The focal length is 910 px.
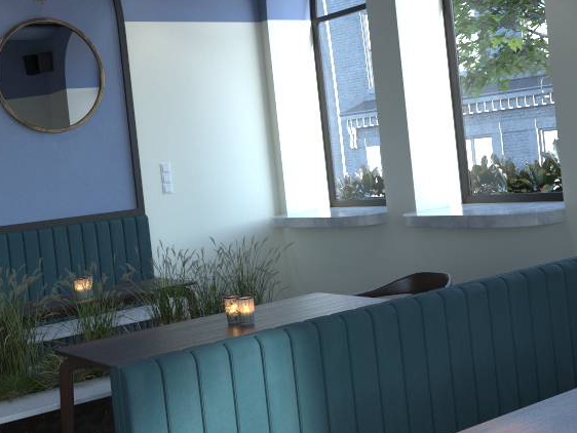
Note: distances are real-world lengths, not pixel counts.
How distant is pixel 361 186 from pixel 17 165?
2.85 m

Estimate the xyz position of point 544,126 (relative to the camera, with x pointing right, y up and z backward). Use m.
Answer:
(1.74, 0.61, -6.15)

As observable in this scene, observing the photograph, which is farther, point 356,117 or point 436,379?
point 356,117

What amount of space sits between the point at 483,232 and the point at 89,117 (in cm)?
307

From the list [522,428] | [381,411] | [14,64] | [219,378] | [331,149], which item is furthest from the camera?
[331,149]

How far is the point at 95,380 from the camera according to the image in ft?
15.0

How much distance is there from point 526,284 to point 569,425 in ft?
4.05

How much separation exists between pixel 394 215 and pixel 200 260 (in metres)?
1.72

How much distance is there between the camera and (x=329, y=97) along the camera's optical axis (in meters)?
8.01

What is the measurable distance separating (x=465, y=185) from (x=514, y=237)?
3.34ft

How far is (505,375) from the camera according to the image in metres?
3.34

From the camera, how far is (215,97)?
299 inches

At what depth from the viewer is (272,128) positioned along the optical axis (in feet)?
25.9

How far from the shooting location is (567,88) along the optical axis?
5370 millimetres

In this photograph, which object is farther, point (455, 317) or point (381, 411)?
point (455, 317)

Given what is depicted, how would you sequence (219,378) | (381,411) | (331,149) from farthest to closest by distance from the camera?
1. (331,149)
2. (381,411)
3. (219,378)

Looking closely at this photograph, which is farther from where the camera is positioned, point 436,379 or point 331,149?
point 331,149

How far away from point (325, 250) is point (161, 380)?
4995 mm

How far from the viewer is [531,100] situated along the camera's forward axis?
6.21 metres

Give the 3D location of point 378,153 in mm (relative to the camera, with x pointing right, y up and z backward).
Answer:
(749, 527, -7566)

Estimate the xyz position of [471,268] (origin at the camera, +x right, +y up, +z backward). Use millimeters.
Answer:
(1244, -350, -6186)

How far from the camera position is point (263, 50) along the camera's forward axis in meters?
7.87

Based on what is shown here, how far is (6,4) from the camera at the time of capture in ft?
21.6
